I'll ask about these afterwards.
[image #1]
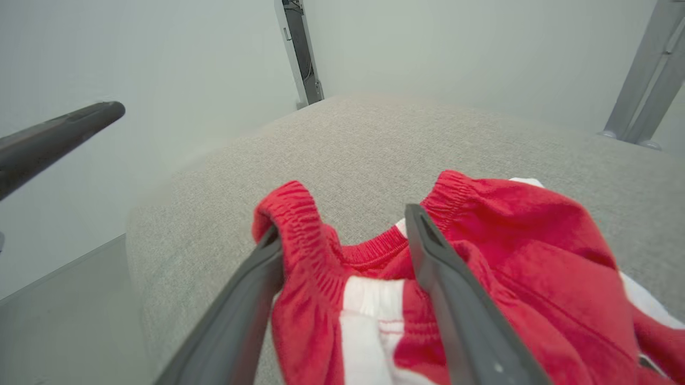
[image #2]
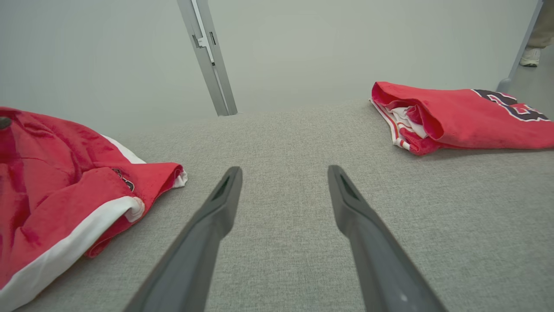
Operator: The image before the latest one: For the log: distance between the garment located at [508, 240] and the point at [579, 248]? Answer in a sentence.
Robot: They're about 3 cm apart.
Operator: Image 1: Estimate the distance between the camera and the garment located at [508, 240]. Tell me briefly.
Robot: Around 14 cm.
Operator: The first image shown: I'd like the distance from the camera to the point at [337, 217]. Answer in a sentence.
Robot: It's 25 cm away.
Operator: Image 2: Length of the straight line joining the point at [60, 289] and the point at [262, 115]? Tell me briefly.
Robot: Somewhere around 35 cm.
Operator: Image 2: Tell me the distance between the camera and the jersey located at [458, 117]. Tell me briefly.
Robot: Roughly 24 cm from the viewpoint.
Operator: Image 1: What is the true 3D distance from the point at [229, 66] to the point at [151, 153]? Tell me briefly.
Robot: Somewhere around 33 cm.
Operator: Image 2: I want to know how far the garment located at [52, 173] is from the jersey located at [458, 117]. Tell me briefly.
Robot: Roughly 46 cm in a straight line.
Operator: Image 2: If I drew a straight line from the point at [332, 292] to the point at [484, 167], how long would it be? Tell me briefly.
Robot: Around 21 cm.
